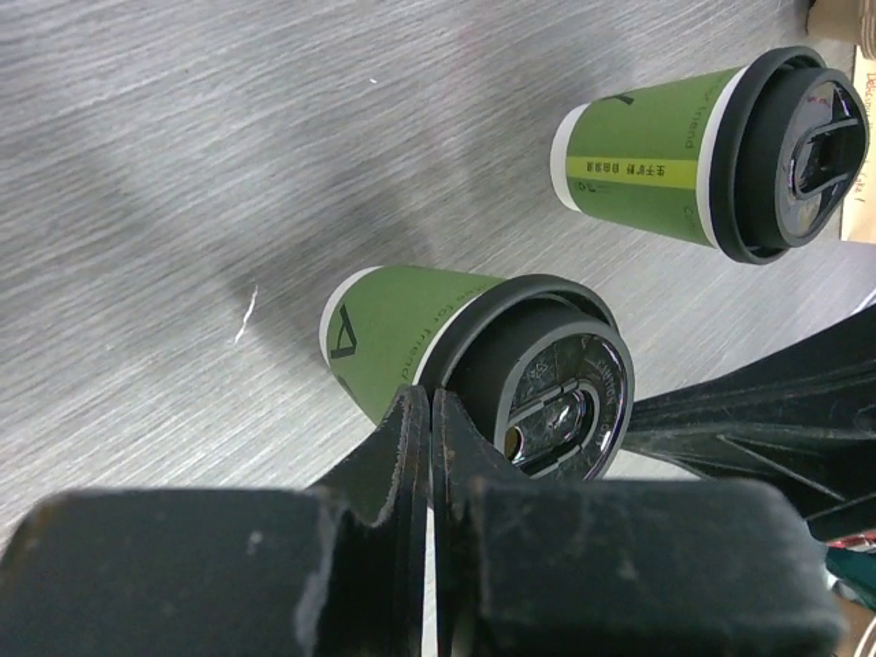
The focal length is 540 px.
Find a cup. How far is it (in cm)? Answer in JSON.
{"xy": [737, 160], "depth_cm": 20.9}
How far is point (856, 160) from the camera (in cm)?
23.2
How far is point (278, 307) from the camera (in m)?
0.232
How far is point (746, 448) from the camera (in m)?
0.188
